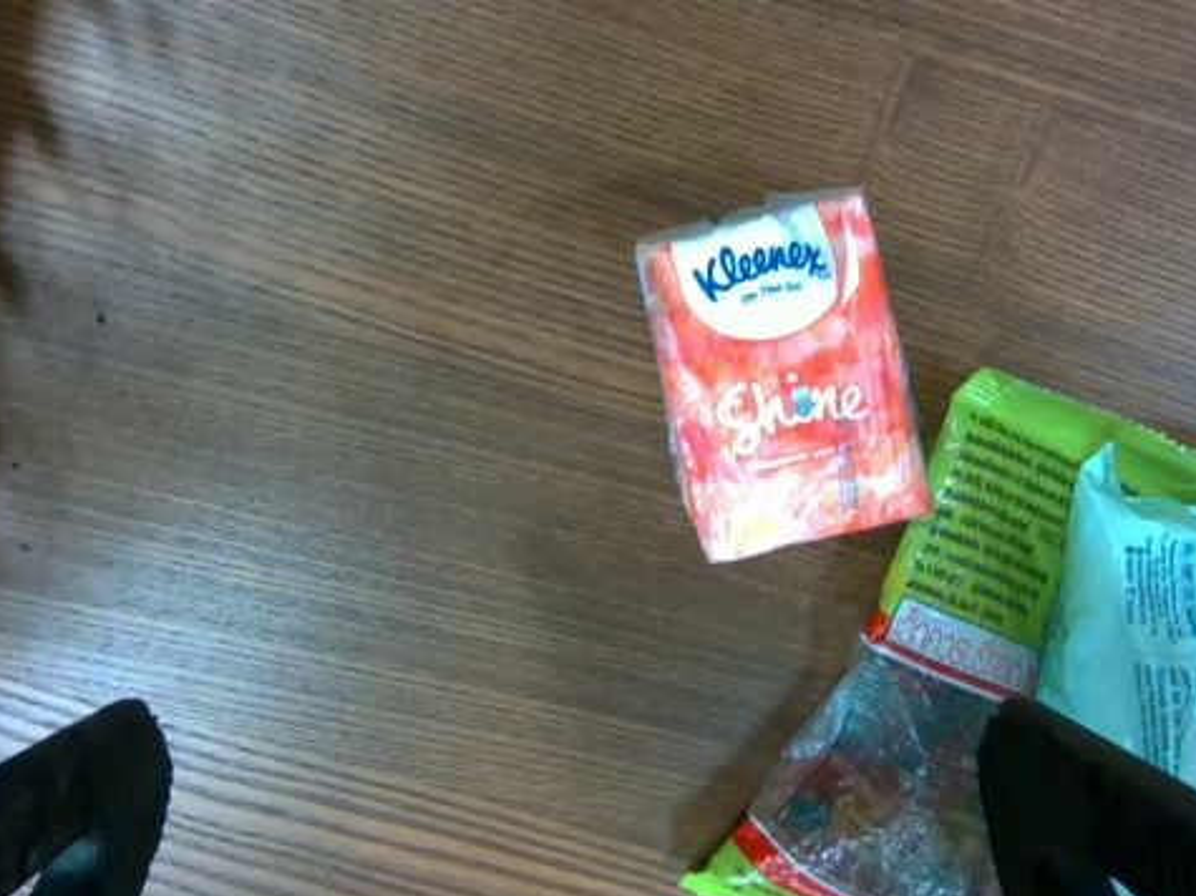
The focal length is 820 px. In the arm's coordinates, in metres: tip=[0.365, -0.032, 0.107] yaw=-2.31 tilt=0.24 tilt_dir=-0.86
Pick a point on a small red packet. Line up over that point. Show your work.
Small red packet: at (791, 424)
Where the gripper would land: (562, 482)
Gap right in the image ≈ 0.050 m
Gap up in the image ≈ 0.022 m
Image right, in the arm's axes = (cos(yaw), sin(yaw)) = (cos(-2.31), sin(-2.31)) = (-0.674, -0.739)
Image up, in the arm's axes = (-sin(yaw), cos(yaw)) = (0.739, -0.674)
Move = gap right × image right + gap up × image up = 0.050 × (-0.674, -0.739) + 0.022 × (0.739, -0.674) = (-0.017, -0.052) m
Target = tip + move = (0.365, -0.032) + (-0.017, -0.052) = (0.348, -0.084) m
Length of the move = √((-0.017)² + (-0.052)²) = 0.055 m
Lined up to begin with (within 0.02 m)? 0.055 ≥ 0.02, so no
